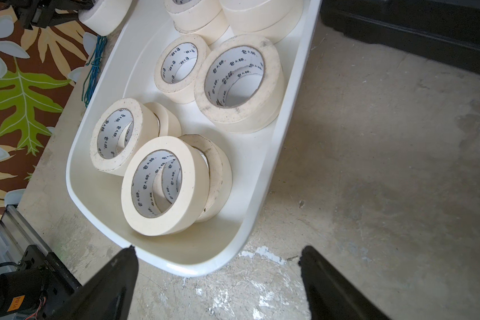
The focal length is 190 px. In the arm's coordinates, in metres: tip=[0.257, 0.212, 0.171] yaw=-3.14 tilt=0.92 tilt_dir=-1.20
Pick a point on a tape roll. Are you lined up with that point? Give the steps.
Tape roll: at (183, 55)
Where the gripper would land if lowered straight down: (274, 242)
Gap right in the image ≈ -0.140 m
Gap up in the image ≈ 0.311 m
Image right, in the arm's axes = (cos(yaw), sin(yaw)) = (cos(-3.14), sin(-3.14)) = (-1.000, -0.002)
Image up, in the arm's axes = (-sin(yaw), cos(yaw)) = (0.002, -1.000)
Move = gap right × image right + gap up × image up = -0.140 × (-1.000, -0.002) + 0.311 × (0.002, -1.000) = (0.141, -0.311) m
Goal = tip + move = (0.257, 0.212) + (0.141, -0.311) = (0.398, -0.099) m
Distance to move = √(0.141² + (-0.311)²) = 0.341 m
Lined up (within 0.02 m)? 0.341 ≥ 0.02, so no
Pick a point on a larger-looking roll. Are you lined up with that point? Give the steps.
Larger-looking roll: at (257, 1)
Where the gripper would land if lowered straight down: (274, 242)
Gap right in the image ≈ 0.019 m, ignoring height (the point only appears left of the landing spot because of the viewpoint)
Gap up in the image ≈ 0.279 m
Image right, in the arm's axes = (cos(yaw), sin(yaw)) = (cos(-3.14), sin(-3.14)) = (-1.000, -0.002)
Image up, in the arm's axes = (-sin(yaw), cos(yaw)) = (0.002, -1.000)
Move = gap right × image right + gap up × image up = 0.019 × (-1.000, -0.002) + 0.279 × (0.002, -1.000) = (-0.018, -0.279) m
Goal = tip + move = (0.257, 0.212) + (-0.018, -0.279) = (0.239, -0.067) m
Distance to move = √((-0.018)² + (-0.279)²) = 0.280 m
Lined up (within 0.02 m)? 0.280 ≥ 0.02, so no
